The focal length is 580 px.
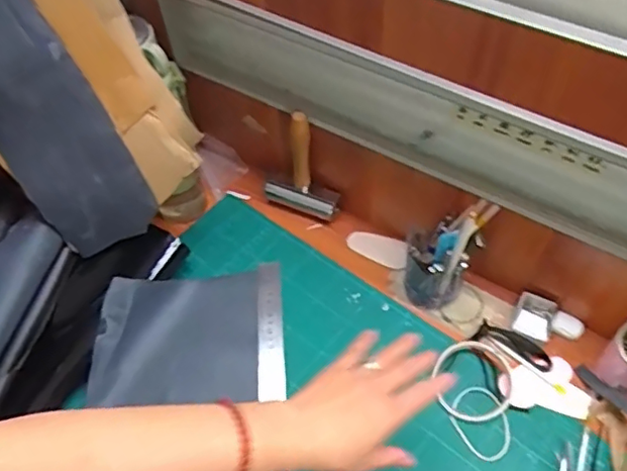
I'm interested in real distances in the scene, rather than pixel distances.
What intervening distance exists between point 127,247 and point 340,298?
0.883ft

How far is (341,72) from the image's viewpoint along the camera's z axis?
68.1 cm

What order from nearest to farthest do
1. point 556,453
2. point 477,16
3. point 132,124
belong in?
1. point 477,16
2. point 556,453
3. point 132,124

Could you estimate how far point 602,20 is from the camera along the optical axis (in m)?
0.468

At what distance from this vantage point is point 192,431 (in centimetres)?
36.7

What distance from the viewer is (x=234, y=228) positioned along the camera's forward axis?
0.796 metres

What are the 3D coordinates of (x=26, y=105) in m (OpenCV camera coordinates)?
(-0.332, -0.150, 0.679)

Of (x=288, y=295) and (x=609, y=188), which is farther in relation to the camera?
(x=288, y=295)

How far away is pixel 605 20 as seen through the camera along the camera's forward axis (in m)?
0.467

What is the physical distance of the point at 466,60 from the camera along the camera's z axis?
0.519 meters

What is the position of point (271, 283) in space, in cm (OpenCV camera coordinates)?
(-5.3, 6.0, 73.2)

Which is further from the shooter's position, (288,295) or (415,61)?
(288,295)

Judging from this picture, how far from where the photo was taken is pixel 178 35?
76.7cm

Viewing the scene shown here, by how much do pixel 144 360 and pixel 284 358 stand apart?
16.0 cm

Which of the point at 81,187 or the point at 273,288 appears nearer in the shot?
the point at 81,187

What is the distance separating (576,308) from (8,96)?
70.5 cm

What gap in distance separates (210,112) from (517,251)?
1.476 feet

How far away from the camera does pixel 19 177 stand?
688mm

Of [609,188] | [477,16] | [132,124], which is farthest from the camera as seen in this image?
[132,124]

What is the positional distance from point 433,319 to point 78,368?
1.373 feet

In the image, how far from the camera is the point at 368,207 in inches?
31.71

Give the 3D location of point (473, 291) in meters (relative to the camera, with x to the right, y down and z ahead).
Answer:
(0.194, 0.068, 0.707)

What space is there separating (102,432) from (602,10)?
0.476 m
